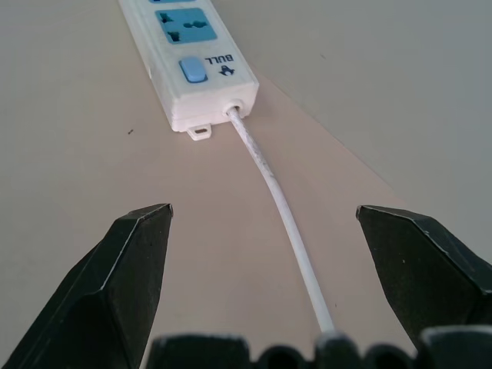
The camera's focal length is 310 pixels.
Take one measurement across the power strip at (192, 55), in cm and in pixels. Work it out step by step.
Actual size ≈ 6.3 cm
Edges: (149, 75), (232, 39)
Size in the image = √((232 - 149)² + (75 - 39)²) = 90 px
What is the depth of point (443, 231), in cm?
7.1
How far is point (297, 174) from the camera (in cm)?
21.7
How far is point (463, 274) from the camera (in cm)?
6.0
